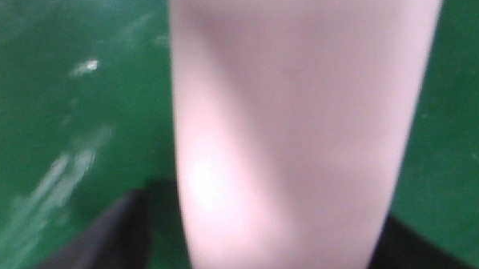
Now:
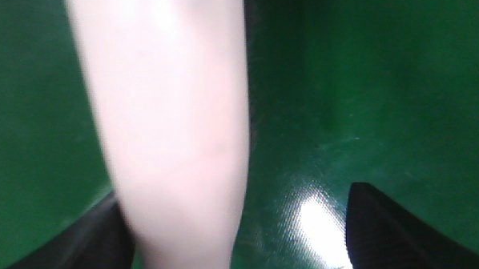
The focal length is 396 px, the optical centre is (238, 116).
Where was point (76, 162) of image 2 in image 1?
[54, 153]
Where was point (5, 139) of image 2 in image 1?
out of view
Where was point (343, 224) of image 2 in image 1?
moved
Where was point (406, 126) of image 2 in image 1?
[475, 100]
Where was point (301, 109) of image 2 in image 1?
hidden
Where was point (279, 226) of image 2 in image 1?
hidden
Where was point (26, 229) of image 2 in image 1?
out of view
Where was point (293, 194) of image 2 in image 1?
hidden
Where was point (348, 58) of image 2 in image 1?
hidden
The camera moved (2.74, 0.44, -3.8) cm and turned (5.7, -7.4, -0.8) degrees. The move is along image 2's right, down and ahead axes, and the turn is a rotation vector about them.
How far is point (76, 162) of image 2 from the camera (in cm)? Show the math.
Match in image 1: (54, 153)
Lens distortion: small
Without the rotation = (54, 153) rotated by (-5.7, 7.4, 0.8) degrees = (110, 188)
Parallax in x = 110 - 76 = 34 px
Pixels from centre = 110 - 238 = -128 px
Depth = (focal length * move right - pixels from centre * move ahead) / parallax = (396 * 2.74 - (-128) * (-3.8)) / 34 = (1085.04 - 486.4) / 34 = 598.64 / 34 = 17.6 cm
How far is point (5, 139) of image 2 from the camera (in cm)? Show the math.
Match in image 1: out of view, so can't triangulate
Depth ~ 17.3 cm
